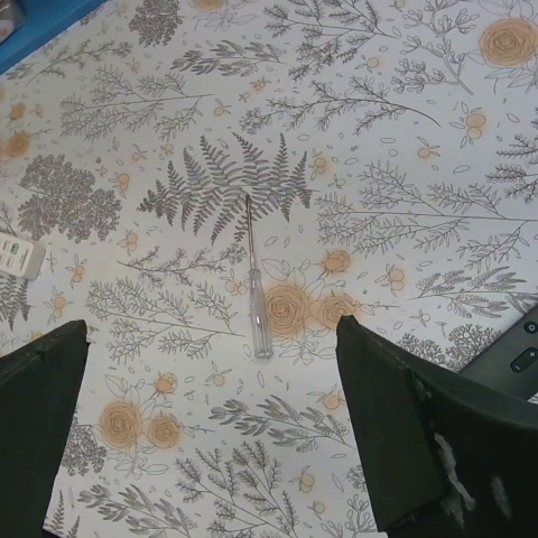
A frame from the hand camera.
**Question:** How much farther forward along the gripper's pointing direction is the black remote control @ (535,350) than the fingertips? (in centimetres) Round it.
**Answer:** 6cm.

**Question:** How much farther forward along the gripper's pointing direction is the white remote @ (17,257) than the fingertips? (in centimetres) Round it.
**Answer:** 20cm.

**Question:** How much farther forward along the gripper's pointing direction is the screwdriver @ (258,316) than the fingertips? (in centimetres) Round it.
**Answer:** 12cm.

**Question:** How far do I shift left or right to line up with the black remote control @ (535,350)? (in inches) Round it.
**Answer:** Right by 8in.

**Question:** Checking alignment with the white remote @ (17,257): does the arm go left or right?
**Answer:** Left.

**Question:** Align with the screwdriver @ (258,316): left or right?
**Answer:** Right.

